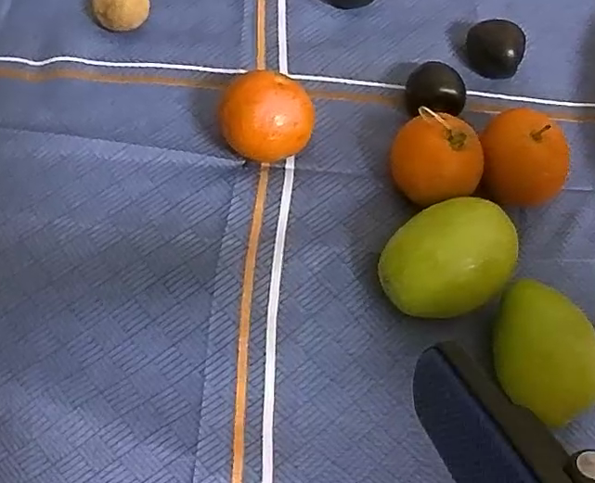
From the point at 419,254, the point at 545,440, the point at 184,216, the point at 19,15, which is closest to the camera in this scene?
the point at 545,440

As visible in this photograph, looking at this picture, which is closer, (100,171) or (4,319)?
(4,319)

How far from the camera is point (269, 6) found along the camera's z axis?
25.0 centimetres

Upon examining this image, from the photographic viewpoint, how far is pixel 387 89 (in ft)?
0.790

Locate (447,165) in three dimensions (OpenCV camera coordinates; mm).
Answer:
(55, -26, 201)

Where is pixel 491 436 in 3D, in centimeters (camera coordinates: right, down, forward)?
(3.2, 3.1, 8.4)

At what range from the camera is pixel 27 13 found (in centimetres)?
23.6

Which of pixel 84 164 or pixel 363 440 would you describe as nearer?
pixel 363 440

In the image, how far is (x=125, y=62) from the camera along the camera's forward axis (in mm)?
231

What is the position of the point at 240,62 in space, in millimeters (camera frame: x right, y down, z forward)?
(-23, -77, 237)

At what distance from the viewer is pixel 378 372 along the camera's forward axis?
199 mm

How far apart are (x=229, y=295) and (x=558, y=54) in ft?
0.665

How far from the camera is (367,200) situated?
0.221 m

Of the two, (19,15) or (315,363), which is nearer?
(315,363)

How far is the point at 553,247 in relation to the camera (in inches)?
8.82

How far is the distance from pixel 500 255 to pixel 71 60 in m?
0.194

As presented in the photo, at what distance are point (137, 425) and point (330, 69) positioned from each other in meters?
0.165

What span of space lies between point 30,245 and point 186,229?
0.199ft

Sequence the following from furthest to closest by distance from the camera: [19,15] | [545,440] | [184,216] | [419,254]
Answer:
[19,15], [184,216], [419,254], [545,440]

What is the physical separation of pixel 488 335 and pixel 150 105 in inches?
6.45

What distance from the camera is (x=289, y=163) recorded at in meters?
0.224

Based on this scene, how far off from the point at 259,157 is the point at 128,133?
0.056 metres

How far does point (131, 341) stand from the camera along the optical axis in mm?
193
